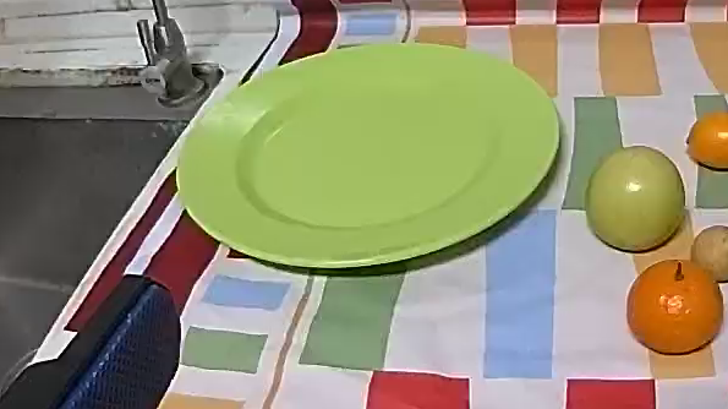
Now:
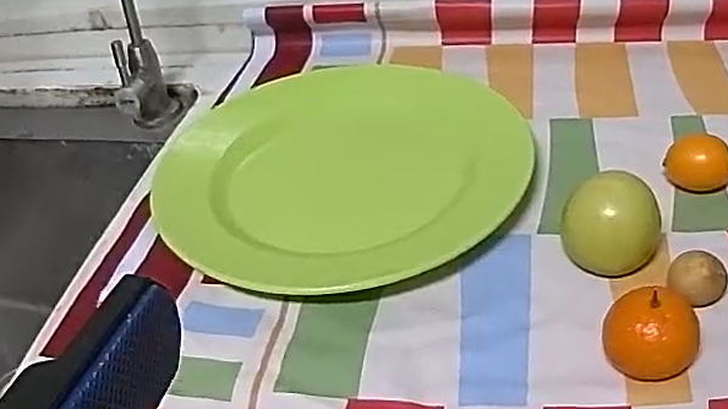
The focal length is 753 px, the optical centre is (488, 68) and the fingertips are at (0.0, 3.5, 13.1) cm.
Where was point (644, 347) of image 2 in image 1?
[668, 320]
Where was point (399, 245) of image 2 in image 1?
[423, 219]
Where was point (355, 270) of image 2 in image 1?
[379, 243]
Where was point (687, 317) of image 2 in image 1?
[710, 291]
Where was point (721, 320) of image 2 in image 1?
out of view
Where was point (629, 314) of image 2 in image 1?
[653, 286]
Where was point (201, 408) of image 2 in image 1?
[226, 380]
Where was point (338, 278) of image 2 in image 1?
[363, 251]
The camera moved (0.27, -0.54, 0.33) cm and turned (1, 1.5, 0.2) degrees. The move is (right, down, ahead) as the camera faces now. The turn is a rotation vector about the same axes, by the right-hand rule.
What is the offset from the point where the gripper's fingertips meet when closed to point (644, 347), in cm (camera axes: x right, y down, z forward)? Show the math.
In image 1: (668, 320)
Lens distortion: too large to triangulate
Estimated depth: about 28.3 cm
Right of the camera: about 6.3 cm
Down from the camera: about 11.2 cm
From the fingertips = (right, down, depth) - fingertips = (6.3, 11.2, 28.3) - (0.0, 3.5, 13.1) = (6.3, 7.7, 15.2) cm
Between the fingers? no
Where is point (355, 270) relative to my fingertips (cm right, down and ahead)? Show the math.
In image 1: (379, 243)
Lens distortion: too large to triangulate
Estimated depth: about 34.4 cm
Right of the camera: about -6.3 cm
Down from the camera: about 9.6 cm
From the fingertips = (right, down, depth) - fingertips = (-6.3, 9.6, 34.4) - (0.0, 3.5, 13.1) = (-6.3, 6.1, 21.3) cm
Between the fingers? no
